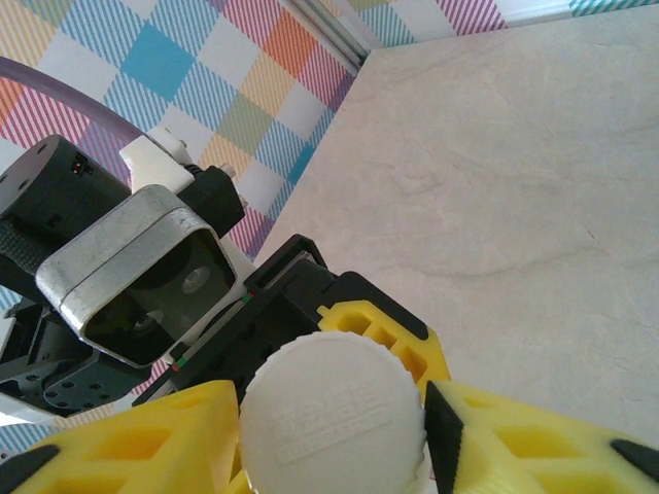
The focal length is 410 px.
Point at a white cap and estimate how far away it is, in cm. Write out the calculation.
Position in the image: (333, 411)
Endpoints: (241, 412), (423, 412)
Span in pixels = 423 - 241 = 182 px
Physical span ~ 3.9 cm
Depth = focal length * physical span / span in pixels = 410 * 3.9 / 182 = 8.8 cm
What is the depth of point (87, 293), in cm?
9.6
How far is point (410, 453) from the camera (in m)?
0.079
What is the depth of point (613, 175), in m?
0.374
